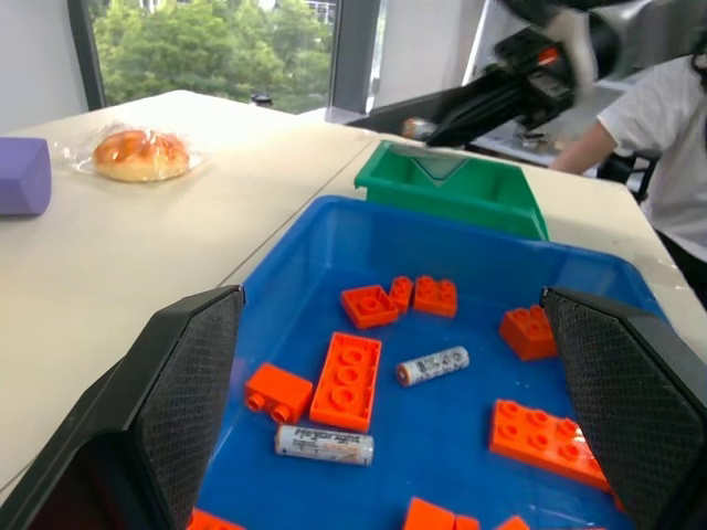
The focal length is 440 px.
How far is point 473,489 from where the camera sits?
0.206 m

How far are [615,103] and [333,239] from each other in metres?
0.893

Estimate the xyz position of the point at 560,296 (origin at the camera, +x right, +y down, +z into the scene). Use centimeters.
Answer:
(4.5, 0.6, 9.5)

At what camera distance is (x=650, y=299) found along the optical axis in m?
0.260

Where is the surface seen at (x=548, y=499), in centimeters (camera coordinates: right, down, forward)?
(9.4, 11.0, 20.7)

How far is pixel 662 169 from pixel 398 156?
793mm

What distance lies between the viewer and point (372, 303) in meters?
0.299

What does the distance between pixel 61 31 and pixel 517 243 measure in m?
0.843

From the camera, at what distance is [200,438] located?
73mm

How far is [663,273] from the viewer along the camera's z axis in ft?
1.437

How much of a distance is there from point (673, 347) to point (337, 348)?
20.2 cm

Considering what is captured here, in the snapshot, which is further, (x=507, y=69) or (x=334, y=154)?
(x=334, y=154)

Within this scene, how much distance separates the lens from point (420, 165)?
16.58 inches

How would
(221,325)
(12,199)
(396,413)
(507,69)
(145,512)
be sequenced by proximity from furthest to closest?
(12,199) → (507,69) → (396,413) → (221,325) → (145,512)

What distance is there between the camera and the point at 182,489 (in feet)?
0.219

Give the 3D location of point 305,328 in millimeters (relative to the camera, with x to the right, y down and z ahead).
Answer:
(-32, 38, 285)

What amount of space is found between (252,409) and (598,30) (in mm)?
318

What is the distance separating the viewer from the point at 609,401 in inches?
2.93

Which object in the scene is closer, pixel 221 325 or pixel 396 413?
pixel 221 325

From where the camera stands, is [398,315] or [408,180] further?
[408,180]

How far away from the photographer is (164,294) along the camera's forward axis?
0.301 m

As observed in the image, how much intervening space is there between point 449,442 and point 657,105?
97.5 cm

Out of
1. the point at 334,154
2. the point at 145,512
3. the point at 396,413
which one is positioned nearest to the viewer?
the point at 145,512
